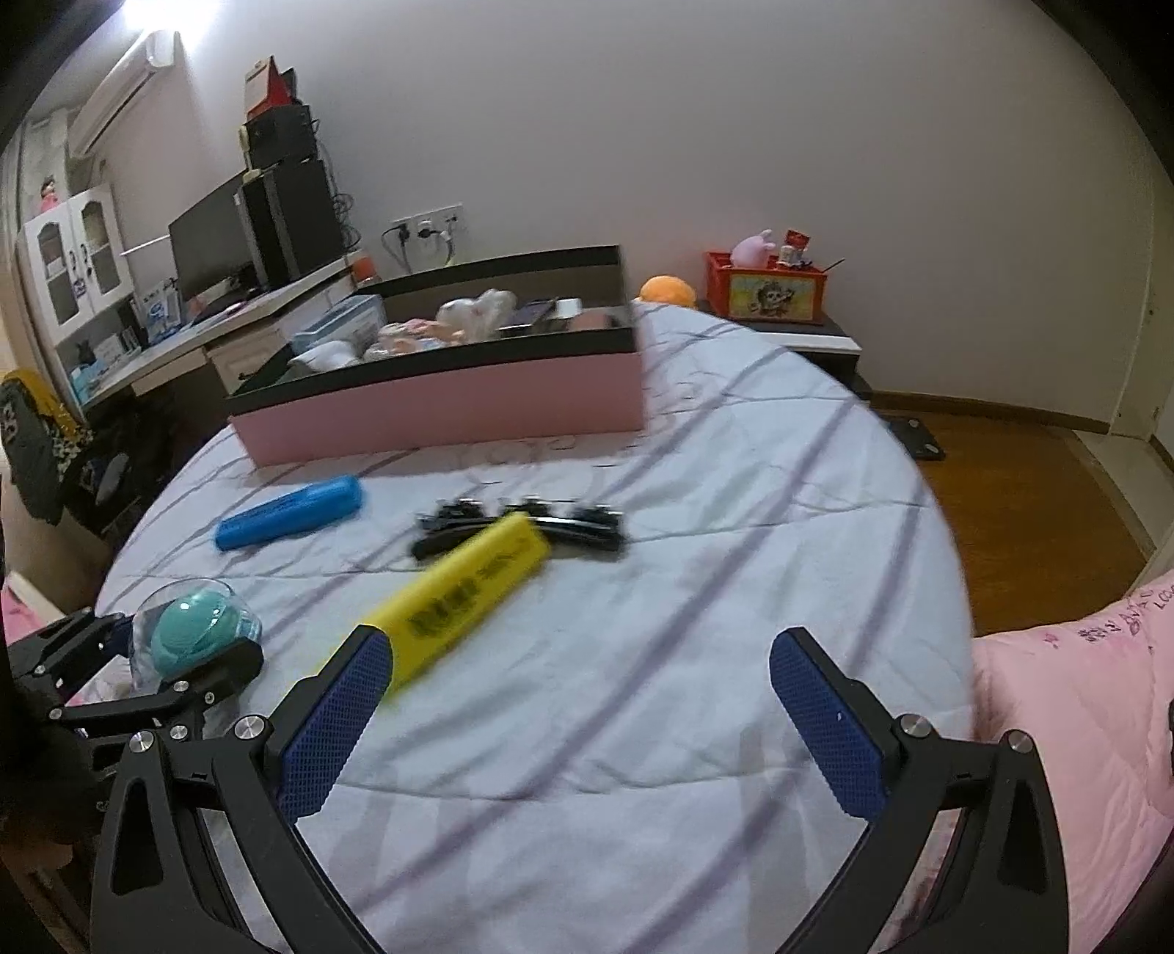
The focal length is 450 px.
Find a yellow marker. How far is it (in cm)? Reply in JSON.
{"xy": [470, 595], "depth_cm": 15.6}
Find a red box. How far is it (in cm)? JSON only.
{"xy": [767, 294], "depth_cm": 106.3}
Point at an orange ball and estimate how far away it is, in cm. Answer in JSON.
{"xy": [668, 290], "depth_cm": 103.1}
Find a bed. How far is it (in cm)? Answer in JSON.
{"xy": [661, 661], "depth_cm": 13.8}
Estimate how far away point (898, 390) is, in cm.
139.9
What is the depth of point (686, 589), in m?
0.16
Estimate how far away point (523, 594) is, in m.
0.17
